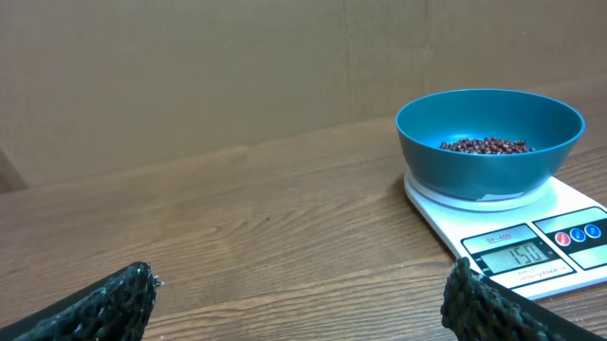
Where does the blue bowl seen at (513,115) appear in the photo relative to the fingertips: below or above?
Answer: Above.
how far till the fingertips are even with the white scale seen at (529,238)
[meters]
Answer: 0.151 m.
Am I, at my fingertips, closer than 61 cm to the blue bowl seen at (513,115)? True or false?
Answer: True.
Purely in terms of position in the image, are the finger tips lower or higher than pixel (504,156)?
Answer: Lower.
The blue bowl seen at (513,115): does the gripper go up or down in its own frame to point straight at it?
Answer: Down.
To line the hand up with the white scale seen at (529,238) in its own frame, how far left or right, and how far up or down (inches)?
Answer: Right: 8.0 in / down: 4.1 in.
